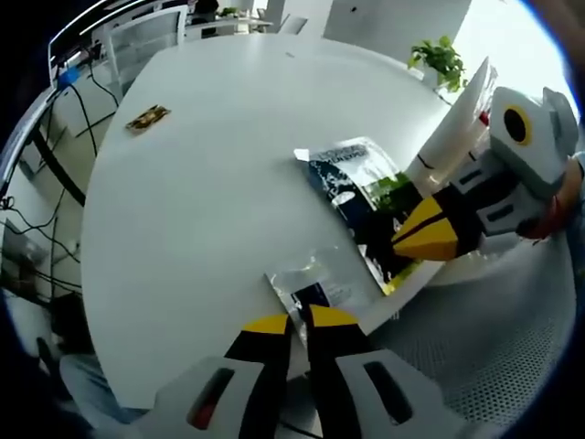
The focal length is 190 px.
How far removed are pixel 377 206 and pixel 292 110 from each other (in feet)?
0.565

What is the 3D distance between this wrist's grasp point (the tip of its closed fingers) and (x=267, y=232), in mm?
50

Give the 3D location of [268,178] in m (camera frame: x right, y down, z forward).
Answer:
(-0.025, -0.037, 0.172)

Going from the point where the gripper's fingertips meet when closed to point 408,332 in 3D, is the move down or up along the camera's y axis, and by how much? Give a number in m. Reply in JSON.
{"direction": "down", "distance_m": 0.045}

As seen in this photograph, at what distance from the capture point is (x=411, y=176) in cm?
20.5

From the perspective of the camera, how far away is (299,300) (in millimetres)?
127

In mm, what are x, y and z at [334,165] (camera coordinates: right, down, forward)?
(38, -55, 189)

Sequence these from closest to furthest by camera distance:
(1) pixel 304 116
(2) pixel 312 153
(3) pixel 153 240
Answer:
(3) pixel 153 240 < (2) pixel 312 153 < (1) pixel 304 116

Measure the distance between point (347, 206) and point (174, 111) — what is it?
269 mm

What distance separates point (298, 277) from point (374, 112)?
0.303 metres

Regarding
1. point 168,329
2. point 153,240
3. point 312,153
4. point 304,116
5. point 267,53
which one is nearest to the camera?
point 168,329

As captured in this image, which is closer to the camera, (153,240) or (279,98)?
(153,240)

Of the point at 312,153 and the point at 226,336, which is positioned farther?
the point at 312,153

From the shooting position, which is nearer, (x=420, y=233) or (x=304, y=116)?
(x=420, y=233)

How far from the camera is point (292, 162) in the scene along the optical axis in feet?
0.612

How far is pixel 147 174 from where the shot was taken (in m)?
0.153

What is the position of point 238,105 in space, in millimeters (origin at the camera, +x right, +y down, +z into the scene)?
(-80, -156, 226)

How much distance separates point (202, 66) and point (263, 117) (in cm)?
30.8

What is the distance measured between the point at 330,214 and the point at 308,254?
0.138 feet

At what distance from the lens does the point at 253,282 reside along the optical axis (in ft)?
0.421

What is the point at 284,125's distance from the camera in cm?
21.5

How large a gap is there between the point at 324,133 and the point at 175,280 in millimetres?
221

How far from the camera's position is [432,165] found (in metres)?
0.176

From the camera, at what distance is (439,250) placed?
0.328ft

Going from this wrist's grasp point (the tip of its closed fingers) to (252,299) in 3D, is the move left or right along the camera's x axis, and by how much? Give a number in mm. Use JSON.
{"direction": "left", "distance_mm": 27}

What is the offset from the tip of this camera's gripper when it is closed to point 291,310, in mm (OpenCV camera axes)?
(-1, 12, -1)

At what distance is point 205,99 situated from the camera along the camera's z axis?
0.750 feet
